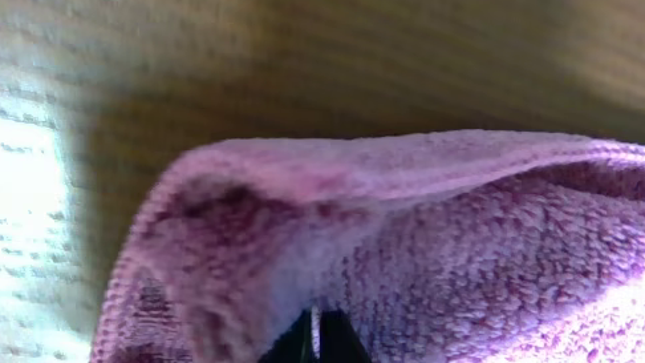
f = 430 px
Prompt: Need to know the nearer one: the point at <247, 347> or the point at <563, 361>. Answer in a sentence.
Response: It looks like the point at <247, 347> is nearer.

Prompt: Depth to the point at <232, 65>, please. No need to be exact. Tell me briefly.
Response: Maybe 78 millimetres.

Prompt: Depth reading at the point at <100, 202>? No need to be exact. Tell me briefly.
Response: Maybe 80 millimetres.

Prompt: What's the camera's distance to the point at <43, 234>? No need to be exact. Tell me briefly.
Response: 79 millimetres, roughly.

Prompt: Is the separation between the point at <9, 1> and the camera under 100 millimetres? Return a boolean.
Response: true

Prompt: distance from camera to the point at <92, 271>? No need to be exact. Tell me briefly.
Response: Around 85 millimetres.

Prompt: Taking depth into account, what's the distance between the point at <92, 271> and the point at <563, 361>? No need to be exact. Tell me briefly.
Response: Roughly 120 millimetres.

